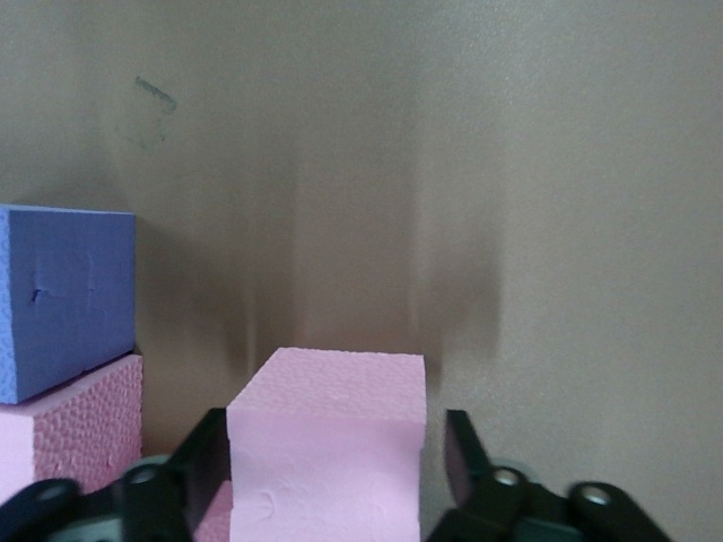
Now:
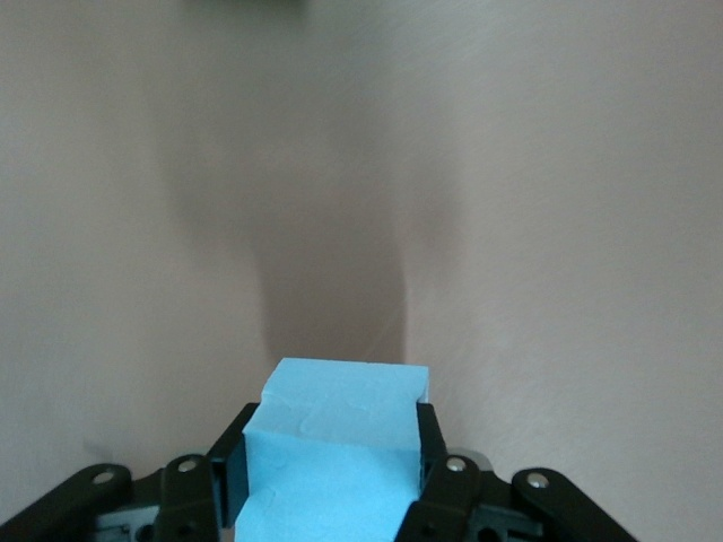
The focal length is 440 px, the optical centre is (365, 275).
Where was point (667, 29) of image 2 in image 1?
out of view
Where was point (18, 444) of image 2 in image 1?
[34, 56]
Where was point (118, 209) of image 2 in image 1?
out of view
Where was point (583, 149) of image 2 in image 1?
out of view
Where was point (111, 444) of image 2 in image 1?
[182, 71]
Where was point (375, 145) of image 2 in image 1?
out of view
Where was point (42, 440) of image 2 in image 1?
[74, 54]
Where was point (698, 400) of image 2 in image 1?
out of view
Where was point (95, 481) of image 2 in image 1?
on the gripper
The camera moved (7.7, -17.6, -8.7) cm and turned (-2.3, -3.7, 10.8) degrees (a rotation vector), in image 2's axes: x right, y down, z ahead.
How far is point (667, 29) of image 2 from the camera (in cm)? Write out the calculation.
In image 1: out of view, so can't triangulate
Depth by eye ≈ 18.5 cm
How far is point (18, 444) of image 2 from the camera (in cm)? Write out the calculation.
In image 1: (34, 56)
Lens distortion: small
With the camera's turn undone = (34, 56) rotated by (2.3, 3.7, -10.8) degrees = (36, 107)
Parallax in y = 107 − 444 = -337 px
Pixels from centre = 107 − 275 = -168 px
Depth = (focal length × move down − pixels from centre × move ahead) ÷ parallax = (440 × (-17.6) − (-168) × (-8.7)) ÷ (-337) = (-7744 − 1461.6) ÷ (-337) = -9205.6 ÷ (-337) = 27.3 cm
